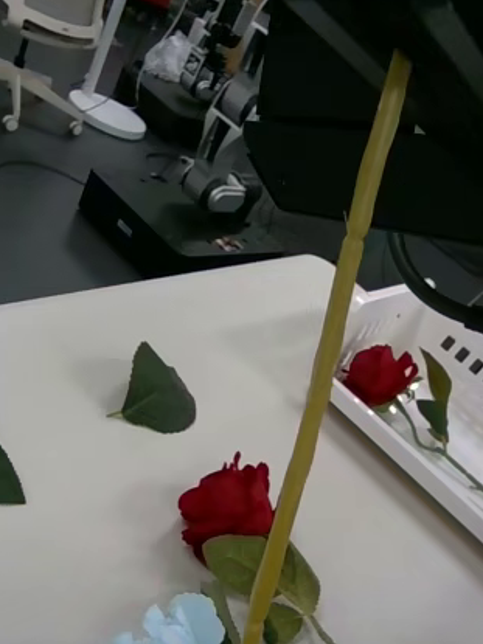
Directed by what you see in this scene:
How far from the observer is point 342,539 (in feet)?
1.76

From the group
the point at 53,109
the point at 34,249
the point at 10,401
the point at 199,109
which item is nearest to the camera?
the point at 10,401

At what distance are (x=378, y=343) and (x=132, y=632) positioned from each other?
53.1cm

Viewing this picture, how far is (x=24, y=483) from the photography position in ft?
1.39

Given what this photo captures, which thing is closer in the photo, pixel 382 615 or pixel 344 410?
pixel 382 615

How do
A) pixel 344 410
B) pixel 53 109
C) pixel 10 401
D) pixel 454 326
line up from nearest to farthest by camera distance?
pixel 10 401
pixel 344 410
pixel 454 326
pixel 53 109

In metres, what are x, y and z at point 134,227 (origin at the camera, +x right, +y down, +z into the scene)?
(-0.406, -0.354, 2.345)

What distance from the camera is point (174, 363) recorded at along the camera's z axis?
0.63m

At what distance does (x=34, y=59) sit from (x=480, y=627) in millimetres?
3826

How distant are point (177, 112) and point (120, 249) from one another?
1541mm

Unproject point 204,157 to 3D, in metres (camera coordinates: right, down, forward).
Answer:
(-0.148, -0.641, 2.464)

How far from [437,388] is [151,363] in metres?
0.35

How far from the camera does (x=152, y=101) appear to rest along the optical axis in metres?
3.73

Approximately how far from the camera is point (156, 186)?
8.570 feet

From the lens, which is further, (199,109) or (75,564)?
(199,109)

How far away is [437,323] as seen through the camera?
34.07 inches

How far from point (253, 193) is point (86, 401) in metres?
2.26

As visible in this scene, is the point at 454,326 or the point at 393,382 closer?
the point at 393,382

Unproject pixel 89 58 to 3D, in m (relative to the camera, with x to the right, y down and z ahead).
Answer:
(-0.986, -1.700, 4.087)

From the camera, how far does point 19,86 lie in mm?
3001

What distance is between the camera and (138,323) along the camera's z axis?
66.1 cm

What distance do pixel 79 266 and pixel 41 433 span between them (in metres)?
1.84

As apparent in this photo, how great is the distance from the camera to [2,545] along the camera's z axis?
375mm
